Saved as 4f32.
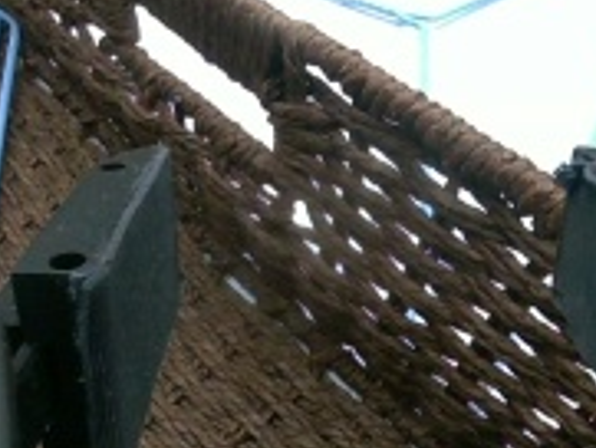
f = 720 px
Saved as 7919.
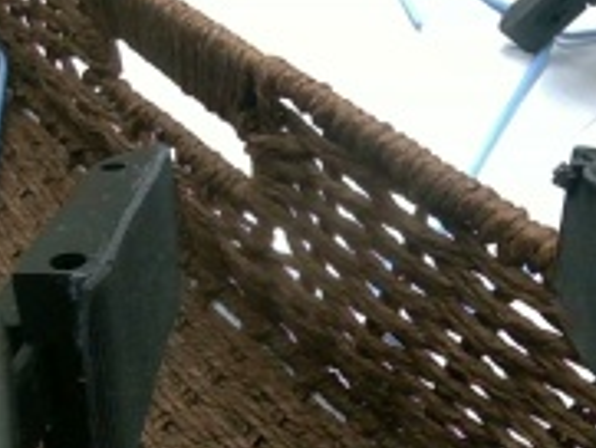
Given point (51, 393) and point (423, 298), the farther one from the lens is point (423, 298).
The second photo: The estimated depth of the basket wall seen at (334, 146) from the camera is 18.3 cm.
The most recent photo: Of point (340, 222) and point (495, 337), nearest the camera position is point (495, 337).
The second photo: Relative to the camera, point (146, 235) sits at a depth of 9.7 cm.
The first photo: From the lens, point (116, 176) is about 9.9 cm away.
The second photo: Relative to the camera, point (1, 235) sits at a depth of 29.1 cm.
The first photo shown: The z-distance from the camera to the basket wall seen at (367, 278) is 20.1 cm.
